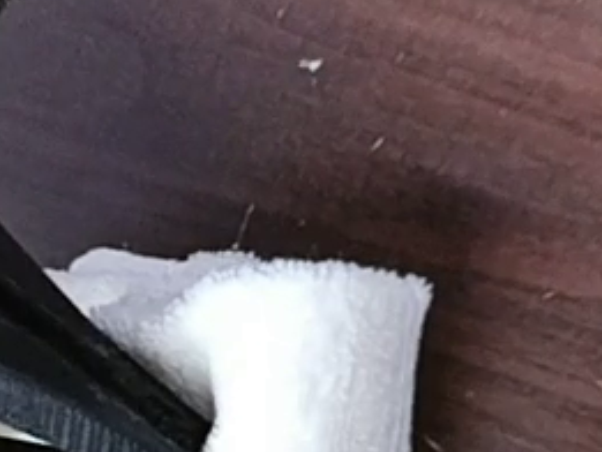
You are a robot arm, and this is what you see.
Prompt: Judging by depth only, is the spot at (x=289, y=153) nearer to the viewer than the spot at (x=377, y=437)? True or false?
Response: false

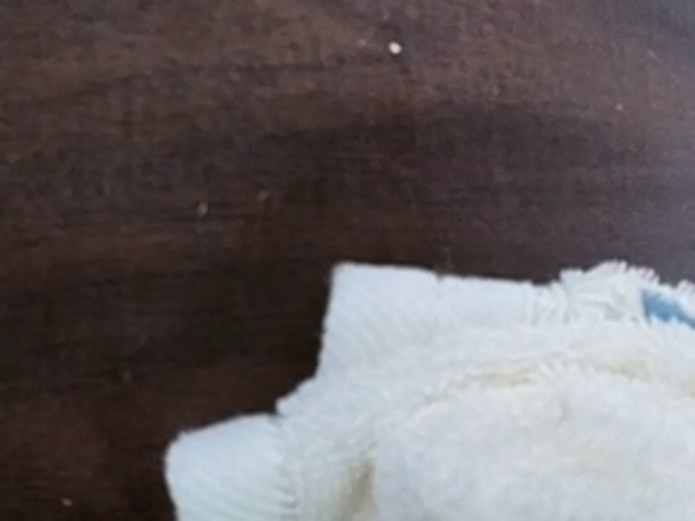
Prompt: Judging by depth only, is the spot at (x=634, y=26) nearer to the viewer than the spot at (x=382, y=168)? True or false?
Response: false

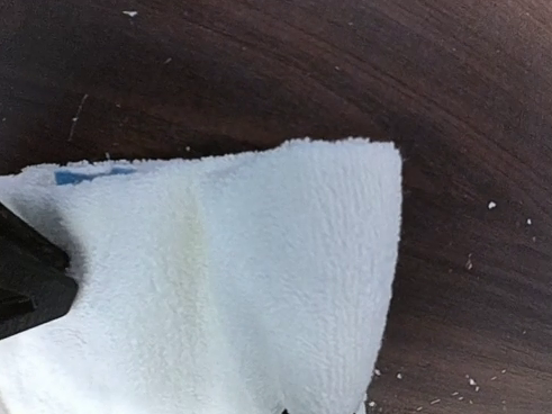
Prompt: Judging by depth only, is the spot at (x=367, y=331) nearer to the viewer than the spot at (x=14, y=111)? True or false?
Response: true

